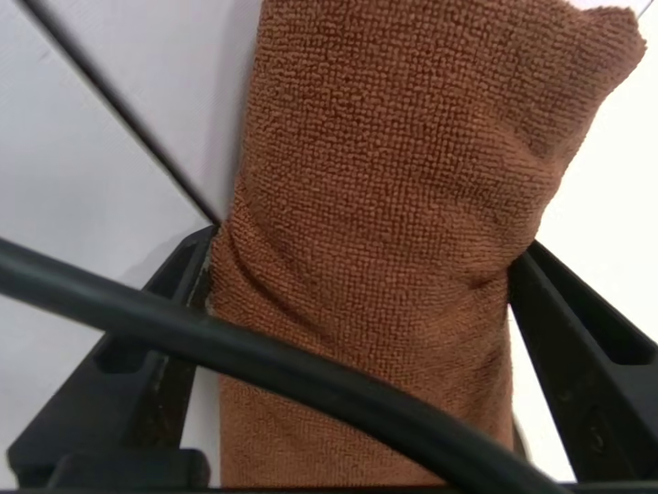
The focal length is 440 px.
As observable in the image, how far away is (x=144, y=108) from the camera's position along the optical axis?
0.332 feet

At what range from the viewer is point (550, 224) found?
274mm

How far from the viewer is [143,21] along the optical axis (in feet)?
0.296

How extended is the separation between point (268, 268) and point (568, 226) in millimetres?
230

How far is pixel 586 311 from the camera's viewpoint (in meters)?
0.097

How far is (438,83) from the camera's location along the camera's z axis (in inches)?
3.31

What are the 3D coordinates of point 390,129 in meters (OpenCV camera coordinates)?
(0.012, -0.023, 0.088)

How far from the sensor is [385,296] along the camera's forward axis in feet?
0.328

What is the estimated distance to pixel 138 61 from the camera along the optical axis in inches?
3.72

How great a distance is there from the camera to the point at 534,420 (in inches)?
8.65

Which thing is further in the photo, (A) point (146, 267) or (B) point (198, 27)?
(A) point (146, 267)

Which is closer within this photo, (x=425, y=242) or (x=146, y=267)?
(x=425, y=242)

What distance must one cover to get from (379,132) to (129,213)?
67 millimetres

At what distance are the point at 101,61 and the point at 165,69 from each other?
0.013m

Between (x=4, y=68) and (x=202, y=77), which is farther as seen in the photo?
(x=202, y=77)

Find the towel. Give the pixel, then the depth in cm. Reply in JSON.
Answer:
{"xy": [391, 206], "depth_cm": 9.4}

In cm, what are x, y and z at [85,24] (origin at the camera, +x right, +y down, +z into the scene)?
(-4.8, -4.4, 8.5)

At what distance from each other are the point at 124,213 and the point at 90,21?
45mm
